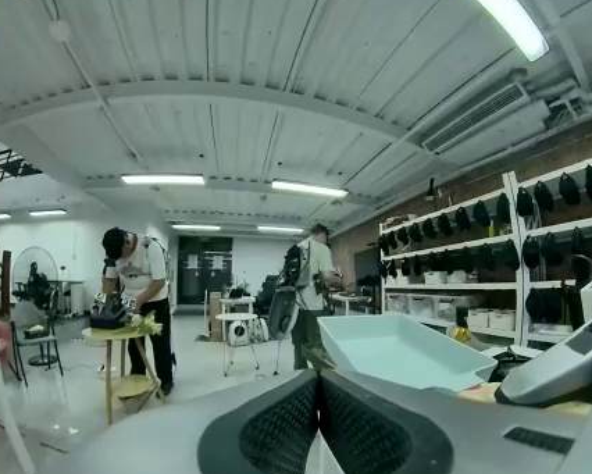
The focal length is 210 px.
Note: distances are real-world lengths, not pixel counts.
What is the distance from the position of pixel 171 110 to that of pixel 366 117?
2.263 m

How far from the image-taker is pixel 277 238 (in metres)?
5.817

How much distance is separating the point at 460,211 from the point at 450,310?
3.667 ft

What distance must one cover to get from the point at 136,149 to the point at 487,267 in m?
4.691

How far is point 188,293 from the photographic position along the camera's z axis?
5.332 m

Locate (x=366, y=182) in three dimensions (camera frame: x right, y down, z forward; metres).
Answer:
(1.382, -1.112, 4.070)

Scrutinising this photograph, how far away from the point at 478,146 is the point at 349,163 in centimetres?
192.8

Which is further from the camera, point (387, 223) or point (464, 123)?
point (387, 223)

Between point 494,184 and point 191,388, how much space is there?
4399 millimetres

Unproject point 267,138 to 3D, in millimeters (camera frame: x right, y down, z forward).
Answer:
(-405, -1381, 2871)

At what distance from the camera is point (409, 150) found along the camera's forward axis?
2908 mm

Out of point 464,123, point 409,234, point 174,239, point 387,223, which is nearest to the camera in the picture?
point 464,123

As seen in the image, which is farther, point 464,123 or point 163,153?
point 163,153

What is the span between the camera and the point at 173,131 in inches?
100.31

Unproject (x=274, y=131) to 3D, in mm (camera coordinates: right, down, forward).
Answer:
(-297, -1408, 2720)

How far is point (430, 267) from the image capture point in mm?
2263

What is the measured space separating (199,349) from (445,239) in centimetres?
413.6

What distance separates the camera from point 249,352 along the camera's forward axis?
303.3 centimetres

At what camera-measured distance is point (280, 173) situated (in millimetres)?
3792

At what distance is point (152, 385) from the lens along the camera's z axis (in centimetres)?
129.9

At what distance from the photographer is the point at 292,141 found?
2917 mm

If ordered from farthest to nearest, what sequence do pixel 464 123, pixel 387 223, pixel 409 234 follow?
1. pixel 387 223
2. pixel 409 234
3. pixel 464 123

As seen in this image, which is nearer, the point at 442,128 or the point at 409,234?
the point at 442,128
